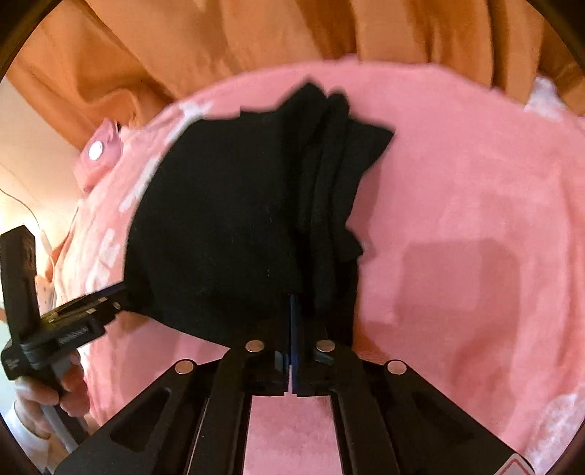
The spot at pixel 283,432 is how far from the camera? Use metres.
0.104 m or so.
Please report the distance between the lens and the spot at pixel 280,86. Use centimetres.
Around 27.7 cm.
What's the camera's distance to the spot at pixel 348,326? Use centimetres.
Approximately 12.4 cm.
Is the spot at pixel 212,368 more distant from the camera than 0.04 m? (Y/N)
Y.
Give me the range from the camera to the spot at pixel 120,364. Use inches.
Roughly 5.7 in from the viewpoint.
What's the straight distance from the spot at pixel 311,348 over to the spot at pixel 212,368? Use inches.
roughly 1.5 in
